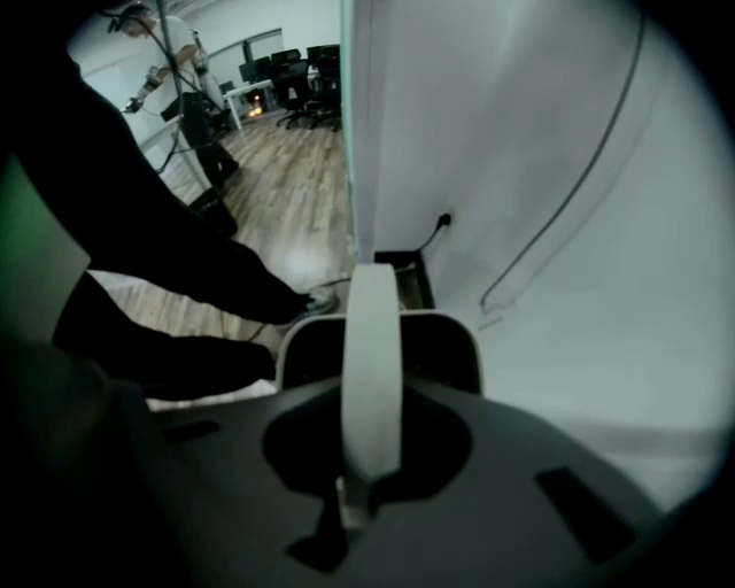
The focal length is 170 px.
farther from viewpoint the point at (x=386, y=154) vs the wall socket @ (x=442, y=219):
the wall socket @ (x=442, y=219)
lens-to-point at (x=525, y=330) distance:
24 centimeters
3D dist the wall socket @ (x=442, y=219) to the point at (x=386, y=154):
24 centimeters
